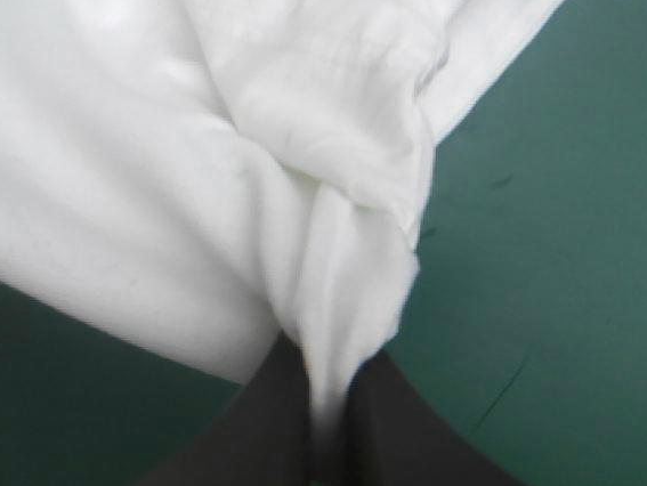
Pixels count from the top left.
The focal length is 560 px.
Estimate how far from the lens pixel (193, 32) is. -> 7.5 inches.
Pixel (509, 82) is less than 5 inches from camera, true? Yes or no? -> No.
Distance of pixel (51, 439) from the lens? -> 9.0 inches.
